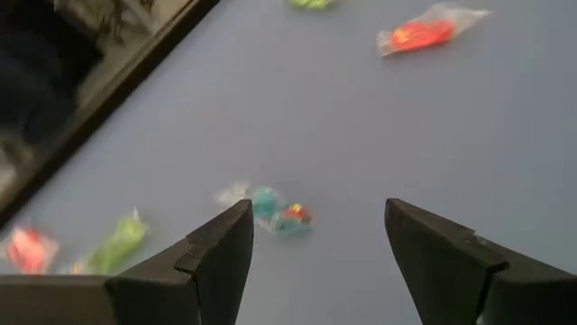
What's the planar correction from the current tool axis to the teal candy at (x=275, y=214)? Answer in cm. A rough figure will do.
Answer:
Move the gripper 2cm left and 4cm down.
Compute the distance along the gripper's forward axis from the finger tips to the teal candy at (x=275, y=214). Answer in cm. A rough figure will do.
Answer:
7cm.
